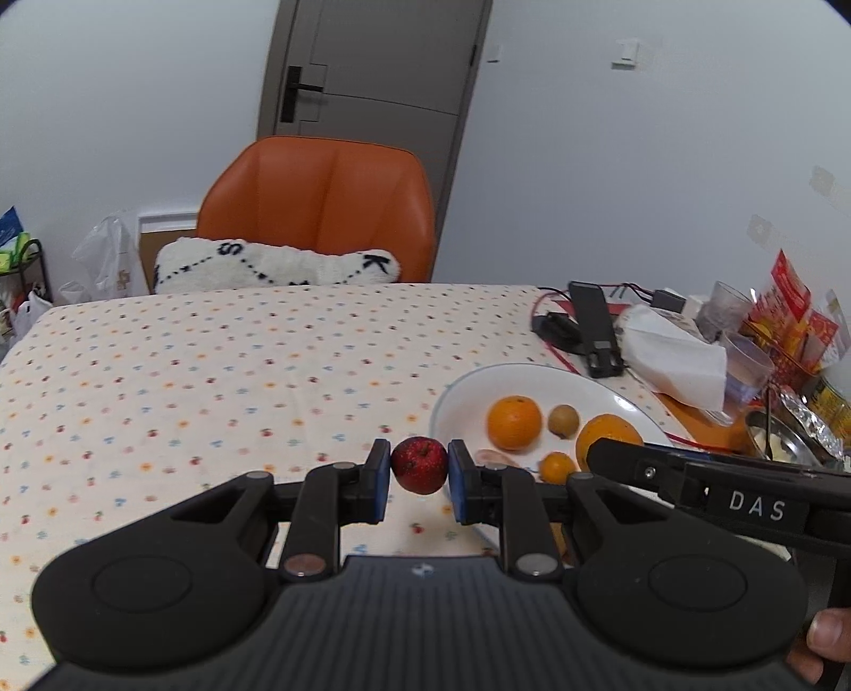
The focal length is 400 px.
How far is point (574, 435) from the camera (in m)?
0.311
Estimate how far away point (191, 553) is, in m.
0.055
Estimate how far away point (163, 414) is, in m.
0.250
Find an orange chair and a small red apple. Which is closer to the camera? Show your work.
Orange chair: pixel (319, 208), depth ≈ 73.7 cm
Small red apple: pixel (419, 464), depth ≈ 14.2 cm
Compare the depths: 14.2 < 73.7
Closer: small red apple
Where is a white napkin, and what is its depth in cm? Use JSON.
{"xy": [670, 356], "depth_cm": 39.3}
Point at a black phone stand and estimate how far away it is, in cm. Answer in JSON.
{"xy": [596, 330], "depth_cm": 42.9}
